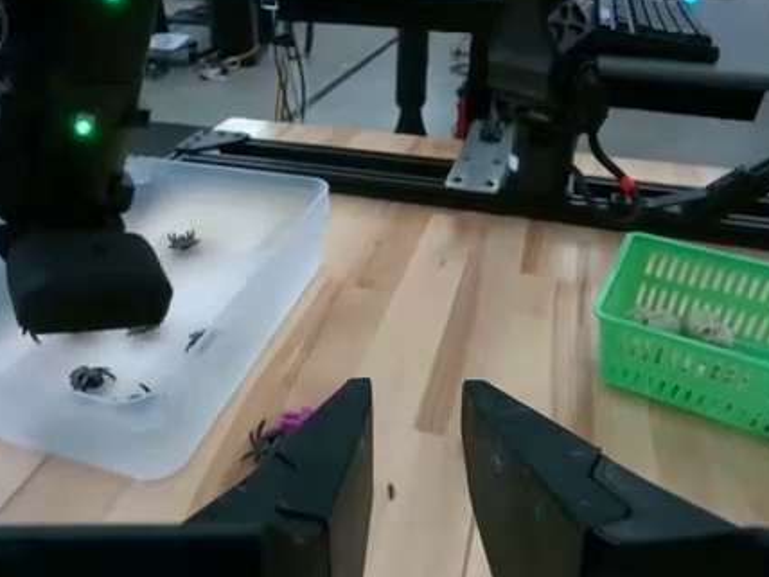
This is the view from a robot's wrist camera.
From the end effector fingertips to the small black plastic spider @ (99, 372) it is 0.309 m.
